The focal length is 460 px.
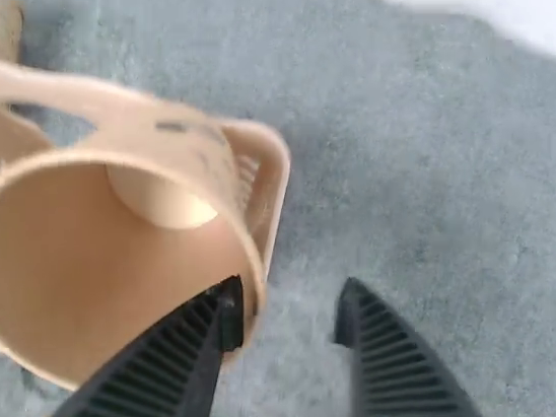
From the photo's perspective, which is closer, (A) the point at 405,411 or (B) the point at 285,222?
(A) the point at 405,411

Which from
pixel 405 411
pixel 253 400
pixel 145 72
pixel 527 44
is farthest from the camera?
pixel 527 44

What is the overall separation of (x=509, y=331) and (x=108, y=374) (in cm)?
32.6

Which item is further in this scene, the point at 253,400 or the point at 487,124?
the point at 487,124

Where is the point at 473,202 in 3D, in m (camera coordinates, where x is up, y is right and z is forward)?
(0.005, 0.151, 0.354)

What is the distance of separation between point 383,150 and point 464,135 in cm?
6.9

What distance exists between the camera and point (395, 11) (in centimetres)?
38.1

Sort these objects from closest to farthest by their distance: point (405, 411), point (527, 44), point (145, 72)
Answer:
1. point (405, 411)
2. point (145, 72)
3. point (527, 44)

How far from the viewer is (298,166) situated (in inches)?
13.50

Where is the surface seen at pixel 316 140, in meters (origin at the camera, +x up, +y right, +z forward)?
(0.052, 0.029, 0.349)

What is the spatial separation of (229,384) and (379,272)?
5.17 inches

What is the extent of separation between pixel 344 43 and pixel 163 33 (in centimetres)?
14.1

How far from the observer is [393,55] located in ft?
1.223

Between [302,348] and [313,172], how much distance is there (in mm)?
127

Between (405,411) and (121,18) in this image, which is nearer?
(405,411)

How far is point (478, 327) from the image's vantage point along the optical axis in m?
0.334

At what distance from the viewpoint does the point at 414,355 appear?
3.87 inches

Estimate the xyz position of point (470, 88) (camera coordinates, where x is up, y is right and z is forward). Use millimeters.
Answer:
(97, 156, 375)

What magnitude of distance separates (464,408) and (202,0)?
0.354 metres

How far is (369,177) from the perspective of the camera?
0.348 m

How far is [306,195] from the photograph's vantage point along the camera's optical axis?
33.9 centimetres

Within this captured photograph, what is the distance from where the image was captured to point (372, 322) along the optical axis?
0.111 meters

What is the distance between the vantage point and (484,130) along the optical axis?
36.9cm
